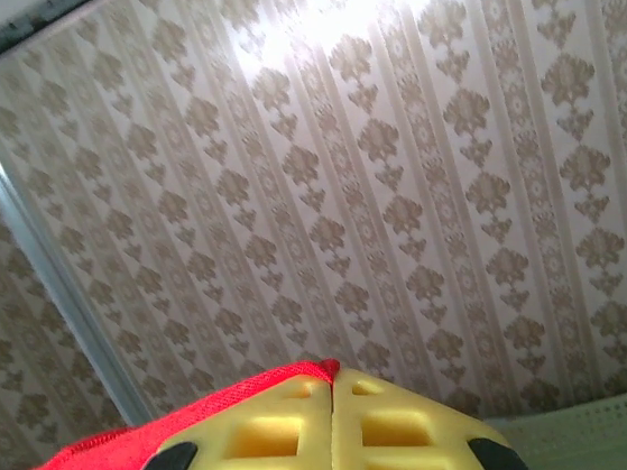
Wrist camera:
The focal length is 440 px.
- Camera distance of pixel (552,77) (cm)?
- About 60.1 cm
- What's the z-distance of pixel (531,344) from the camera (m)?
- About 0.770 m
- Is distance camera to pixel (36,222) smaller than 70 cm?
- No
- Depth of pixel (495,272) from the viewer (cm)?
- About 73.6 cm
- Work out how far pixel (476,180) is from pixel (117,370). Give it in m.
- About 0.928 m
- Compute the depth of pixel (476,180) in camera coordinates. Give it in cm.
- About 68.6 cm
